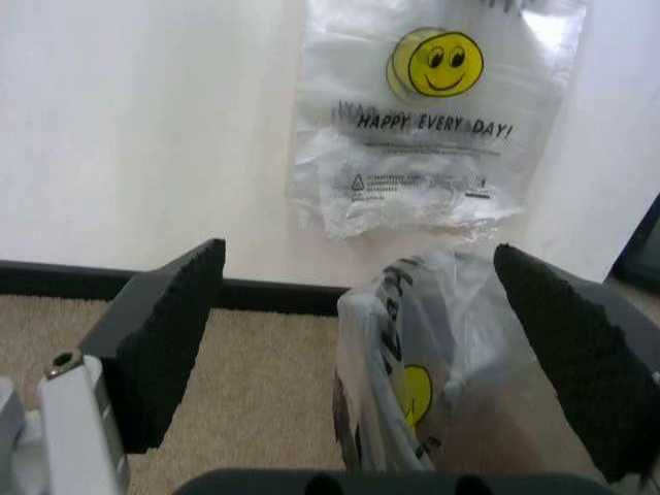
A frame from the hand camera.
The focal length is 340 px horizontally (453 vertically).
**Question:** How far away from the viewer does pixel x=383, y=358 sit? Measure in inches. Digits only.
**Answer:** 10.0

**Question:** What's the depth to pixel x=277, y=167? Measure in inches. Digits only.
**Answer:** 19.5

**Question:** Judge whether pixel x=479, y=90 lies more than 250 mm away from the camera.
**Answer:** Yes

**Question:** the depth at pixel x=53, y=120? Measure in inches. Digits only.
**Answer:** 17.1

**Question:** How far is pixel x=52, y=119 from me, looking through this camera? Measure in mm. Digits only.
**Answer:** 434

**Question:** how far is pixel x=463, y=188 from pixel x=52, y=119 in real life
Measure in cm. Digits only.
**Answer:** 56.8

